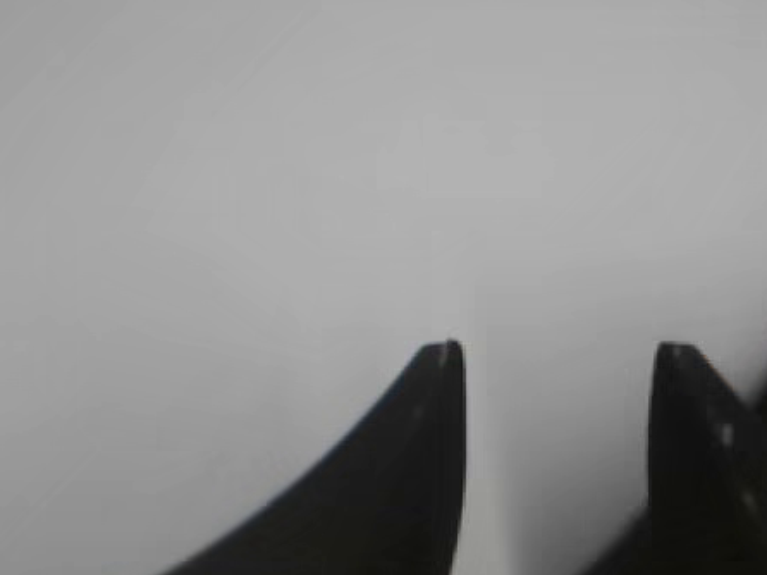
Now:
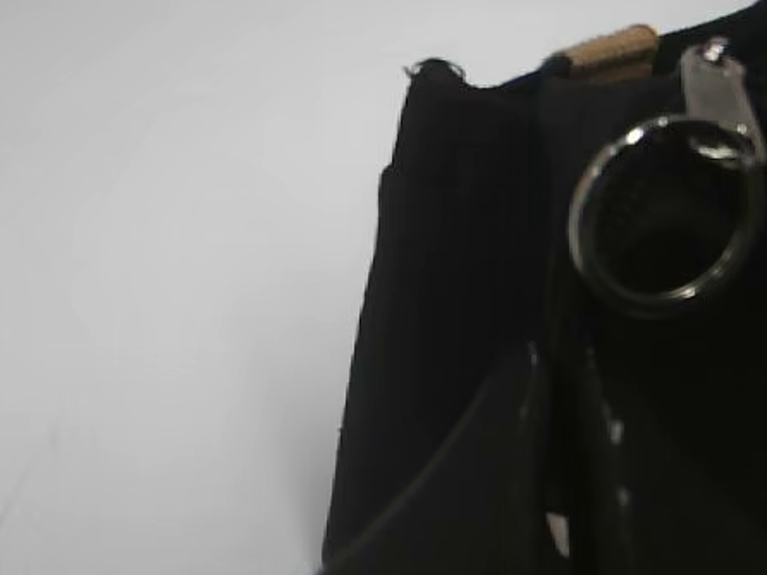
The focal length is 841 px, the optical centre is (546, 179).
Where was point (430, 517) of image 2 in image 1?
on the gripper
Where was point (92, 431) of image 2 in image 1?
hidden
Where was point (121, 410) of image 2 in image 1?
hidden
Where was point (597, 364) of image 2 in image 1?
on the gripper
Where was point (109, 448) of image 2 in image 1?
hidden
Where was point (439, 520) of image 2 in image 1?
on the gripper
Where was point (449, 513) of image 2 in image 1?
on the gripper
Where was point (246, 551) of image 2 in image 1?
out of view
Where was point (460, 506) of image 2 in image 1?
on the gripper
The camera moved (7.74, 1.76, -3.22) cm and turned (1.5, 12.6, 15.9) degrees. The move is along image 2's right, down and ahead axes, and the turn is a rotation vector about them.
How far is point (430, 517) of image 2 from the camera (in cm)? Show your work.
Match in image 1: it moves with the camera, so can't triangulate
Depth ~ 7.5 cm
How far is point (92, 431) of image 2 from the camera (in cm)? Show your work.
Match in image 1: hidden, so can't triangulate
Depth ~ 28.9 cm
